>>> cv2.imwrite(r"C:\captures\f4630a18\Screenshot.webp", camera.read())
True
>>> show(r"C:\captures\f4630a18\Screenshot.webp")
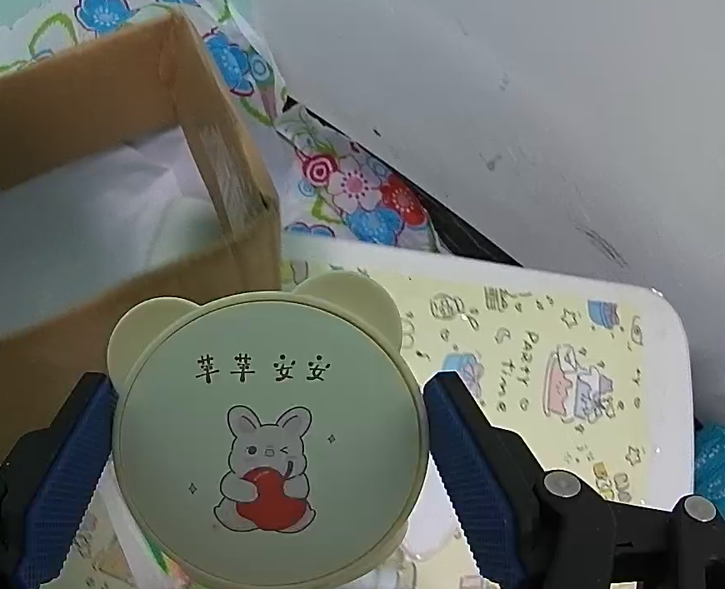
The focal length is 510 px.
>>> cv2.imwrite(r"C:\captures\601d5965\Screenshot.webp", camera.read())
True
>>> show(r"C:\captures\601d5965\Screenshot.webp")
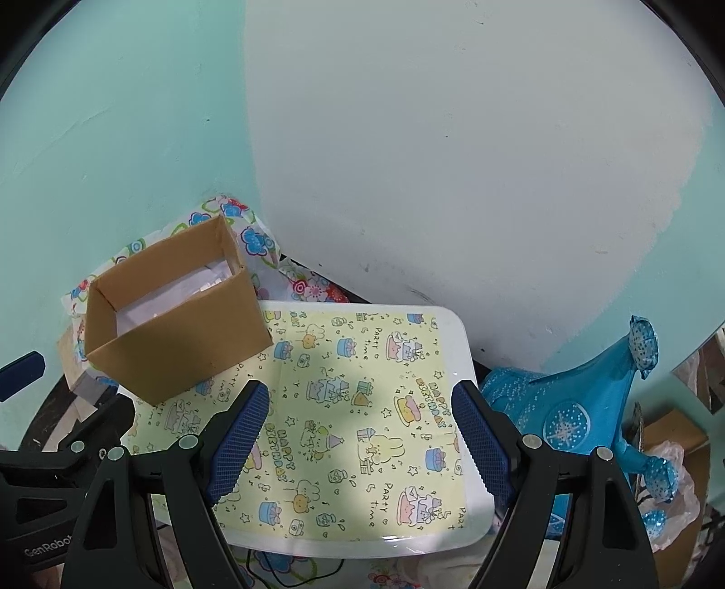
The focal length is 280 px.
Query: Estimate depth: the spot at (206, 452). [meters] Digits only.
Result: 0.066
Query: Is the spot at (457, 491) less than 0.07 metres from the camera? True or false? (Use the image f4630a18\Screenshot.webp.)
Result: false
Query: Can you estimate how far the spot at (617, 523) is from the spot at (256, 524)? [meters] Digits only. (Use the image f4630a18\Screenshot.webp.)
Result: 0.078
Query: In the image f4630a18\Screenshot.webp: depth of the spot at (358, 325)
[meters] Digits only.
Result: 0.116
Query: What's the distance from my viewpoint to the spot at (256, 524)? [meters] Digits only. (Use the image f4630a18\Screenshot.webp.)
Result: 0.108
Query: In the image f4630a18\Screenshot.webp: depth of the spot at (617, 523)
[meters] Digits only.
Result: 0.076
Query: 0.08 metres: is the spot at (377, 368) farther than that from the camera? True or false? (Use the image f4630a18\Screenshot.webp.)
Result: true
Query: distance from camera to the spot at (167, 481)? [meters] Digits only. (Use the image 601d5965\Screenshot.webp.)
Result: 0.051
